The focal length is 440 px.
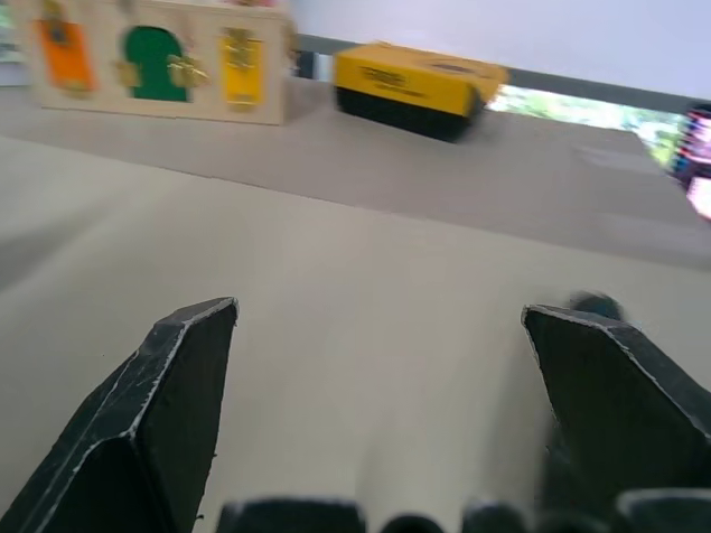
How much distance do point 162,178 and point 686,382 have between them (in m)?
0.429

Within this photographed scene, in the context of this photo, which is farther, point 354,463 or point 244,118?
point 244,118

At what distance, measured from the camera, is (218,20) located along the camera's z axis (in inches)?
18.71

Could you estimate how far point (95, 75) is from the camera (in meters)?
0.504

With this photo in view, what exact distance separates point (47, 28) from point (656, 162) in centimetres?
74.5

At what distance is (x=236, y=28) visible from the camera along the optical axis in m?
0.480

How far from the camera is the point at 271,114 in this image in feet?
1.745

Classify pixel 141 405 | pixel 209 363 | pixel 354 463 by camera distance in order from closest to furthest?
pixel 141 405, pixel 209 363, pixel 354 463

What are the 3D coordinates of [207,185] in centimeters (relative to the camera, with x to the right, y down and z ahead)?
(-13.7, -7.5, 40.7)

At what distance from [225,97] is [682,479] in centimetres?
55.2

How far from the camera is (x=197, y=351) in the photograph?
7.7cm

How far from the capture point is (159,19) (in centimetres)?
47.5

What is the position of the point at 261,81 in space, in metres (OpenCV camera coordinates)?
(-0.109, -0.216, 0.510)

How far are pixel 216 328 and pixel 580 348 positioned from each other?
0.070 m

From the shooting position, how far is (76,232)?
13.19 inches

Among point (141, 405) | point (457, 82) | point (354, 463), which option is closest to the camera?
point (141, 405)

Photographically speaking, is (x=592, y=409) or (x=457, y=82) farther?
(x=457, y=82)

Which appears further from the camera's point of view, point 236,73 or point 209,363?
point 236,73

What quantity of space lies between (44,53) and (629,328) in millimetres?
628

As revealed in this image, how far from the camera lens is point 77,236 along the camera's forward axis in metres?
0.331

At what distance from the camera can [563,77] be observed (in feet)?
2.453

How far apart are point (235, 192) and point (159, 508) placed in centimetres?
36.2

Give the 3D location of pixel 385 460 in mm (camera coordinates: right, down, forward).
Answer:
(15, 92, 207)
